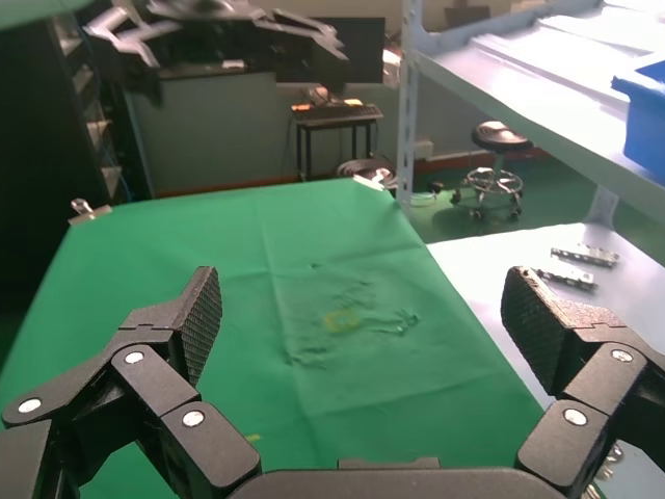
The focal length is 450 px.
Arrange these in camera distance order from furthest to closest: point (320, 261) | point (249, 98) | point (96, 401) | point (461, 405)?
point (249, 98) → point (320, 261) → point (461, 405) → point (96, 401)

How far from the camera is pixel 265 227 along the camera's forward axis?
2.413 feet

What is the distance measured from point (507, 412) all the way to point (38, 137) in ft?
4.999

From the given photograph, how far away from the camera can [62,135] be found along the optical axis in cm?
140.6

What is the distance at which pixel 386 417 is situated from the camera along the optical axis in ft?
1.429

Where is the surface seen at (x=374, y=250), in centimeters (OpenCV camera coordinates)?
(6.2, 0.1, 67.1)

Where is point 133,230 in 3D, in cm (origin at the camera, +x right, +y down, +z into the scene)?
(-32.4, -3.1, 73.9)

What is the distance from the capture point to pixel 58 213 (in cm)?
154.0

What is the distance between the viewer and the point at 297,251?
67.7 centimetres

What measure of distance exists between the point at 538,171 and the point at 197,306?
8.613 feet

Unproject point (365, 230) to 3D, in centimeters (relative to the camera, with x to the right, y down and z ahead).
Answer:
(5.2, -3.0, 71.9)

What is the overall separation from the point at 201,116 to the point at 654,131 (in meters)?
2.147

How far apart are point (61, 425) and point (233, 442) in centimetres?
3.6

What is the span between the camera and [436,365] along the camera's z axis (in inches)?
19.26

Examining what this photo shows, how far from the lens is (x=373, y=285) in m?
0.604

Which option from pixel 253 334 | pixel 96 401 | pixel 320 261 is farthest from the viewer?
pixel 320 261

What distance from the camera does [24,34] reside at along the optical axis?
1242 millimetres

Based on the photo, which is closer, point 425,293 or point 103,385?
point 103,385

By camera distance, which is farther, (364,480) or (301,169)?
(301,169)

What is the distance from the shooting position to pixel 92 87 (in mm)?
1678

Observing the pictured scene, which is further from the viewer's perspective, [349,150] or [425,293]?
[349,150]

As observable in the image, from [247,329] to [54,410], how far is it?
0.466 meters

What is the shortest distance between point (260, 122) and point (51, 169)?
3.443 feet
